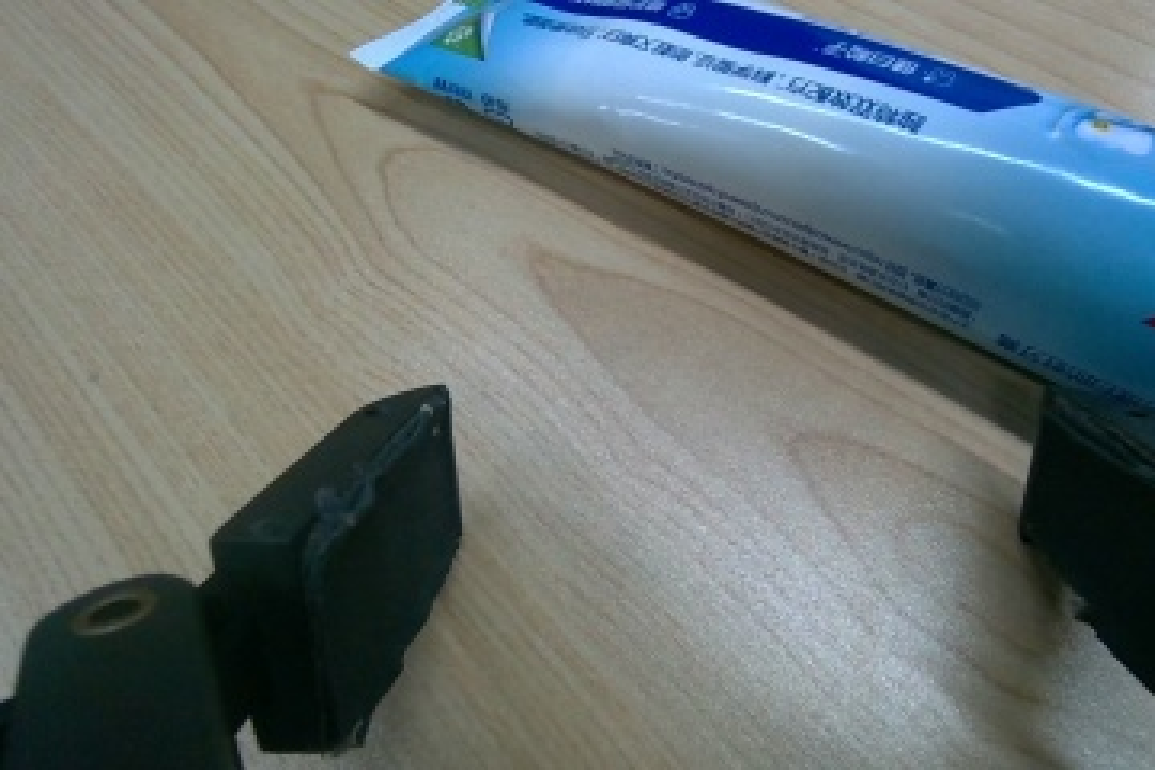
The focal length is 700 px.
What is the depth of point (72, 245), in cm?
13.1
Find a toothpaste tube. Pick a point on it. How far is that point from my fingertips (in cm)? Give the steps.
Where the fingertips would meet: at (733, 425), depth ≈ 11.2 cm
Toothpaste tube: at (1137, 261), depth ≈ 8.8 cm
Ahead = object depth - fingertip depth = 8.8 - 11.2 = -2.4 cm
Right of the fingertips ≈ 5.0 cm
Down from the fingertips ≈ -2.2 cm
Distance = √(ahead² + right² + down²) = √((-2.4)² + 5.0² + (-2.2)²) = 6.0 cm
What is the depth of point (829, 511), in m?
0.104
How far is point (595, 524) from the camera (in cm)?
10.3
